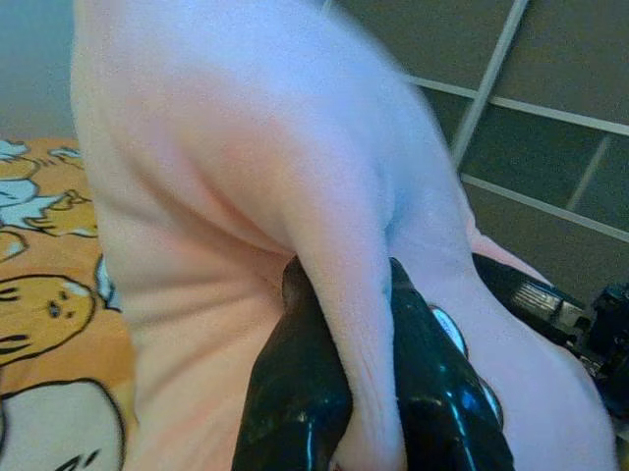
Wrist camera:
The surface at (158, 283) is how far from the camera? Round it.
12 cm
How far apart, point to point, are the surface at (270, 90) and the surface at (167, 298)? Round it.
7 cm
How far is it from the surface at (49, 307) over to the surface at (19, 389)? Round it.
11 cm
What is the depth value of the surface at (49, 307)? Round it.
42 cm
